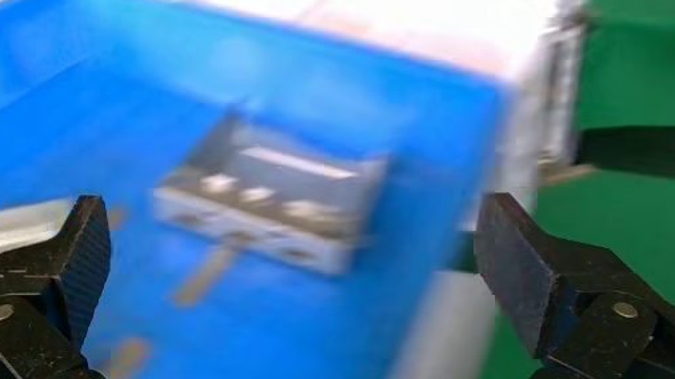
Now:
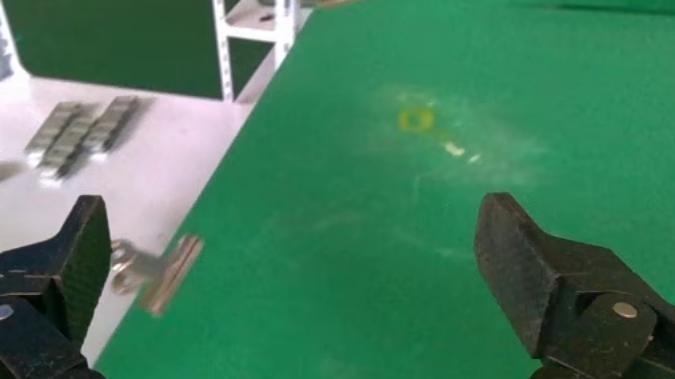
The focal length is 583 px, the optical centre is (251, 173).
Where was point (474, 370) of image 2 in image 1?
out of view
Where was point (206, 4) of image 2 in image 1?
hidden
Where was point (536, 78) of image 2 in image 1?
out of view
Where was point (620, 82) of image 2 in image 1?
out of view
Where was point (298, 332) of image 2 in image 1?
out of view
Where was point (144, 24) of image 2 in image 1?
hidden
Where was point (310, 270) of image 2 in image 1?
out of view
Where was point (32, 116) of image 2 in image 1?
hidden
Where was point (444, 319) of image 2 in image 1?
out of view
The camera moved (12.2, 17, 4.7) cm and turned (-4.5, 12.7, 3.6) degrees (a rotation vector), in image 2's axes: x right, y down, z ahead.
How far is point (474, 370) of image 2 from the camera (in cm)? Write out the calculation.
Same point in image 1: out of view, so can't triangulate
Estimated depth ≈ 36.9 cm
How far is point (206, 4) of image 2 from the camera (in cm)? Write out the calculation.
Same point in image 1: hidden, so can't triangulate
Estimated depth ≈ 290.2 cm
